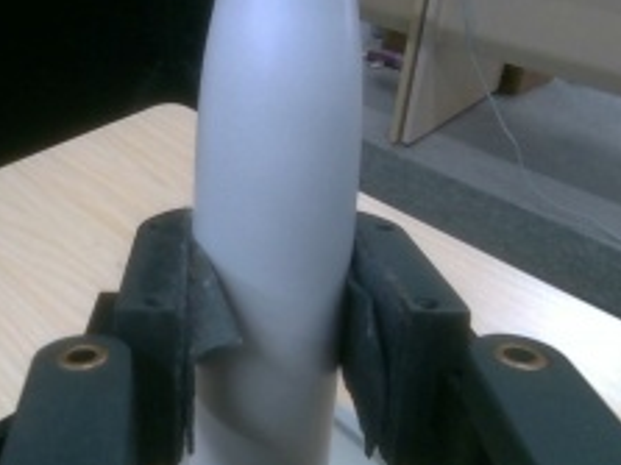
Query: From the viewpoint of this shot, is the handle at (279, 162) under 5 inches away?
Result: yes
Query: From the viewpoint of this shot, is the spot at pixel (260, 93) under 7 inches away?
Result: yes
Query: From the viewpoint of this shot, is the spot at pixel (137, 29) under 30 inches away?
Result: no
